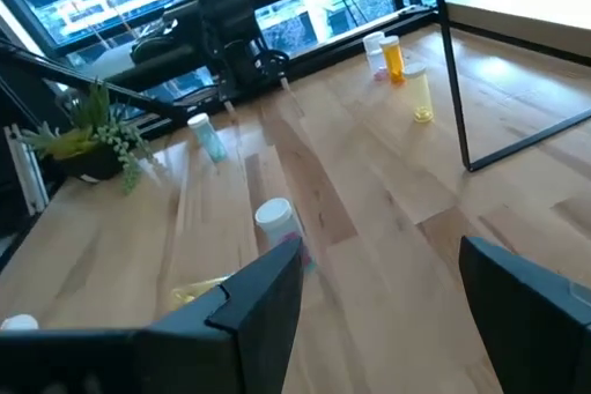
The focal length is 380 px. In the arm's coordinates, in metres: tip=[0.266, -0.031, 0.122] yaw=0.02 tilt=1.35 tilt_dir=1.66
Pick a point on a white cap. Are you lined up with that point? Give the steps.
White cap: pixel (273, 213)
Spot straight below the gripper: below the picture
Error right in the picture ~ -0.091 m
Error up in the picture ~ 0.133 m
Picture right, in the arm's axes = (cos(yaw), sin(yaw)) = (cos(0.02), sin(0.02)) = (1.000, 0.020)
Picture up, in the arm's axes = (-sin(yaw), cos(yaw)) = (-0.020, 1.000)
Move = error right * picture right + error up * picture up = -0.091 * (1.000, 0.020) + 0.133 * (-0.020, 1.000) = (-0.094, 0.131) m
Goal = tip + move = (0.266, -0.031) + (-0.094, 0.131) = (0.172, 0.100) m
Distance to move = sqrt((-0.094)**2 + 0.131**2) = 0.161 m
Lined up (within 0.02 m)? 0.161 >= 0.02, so no
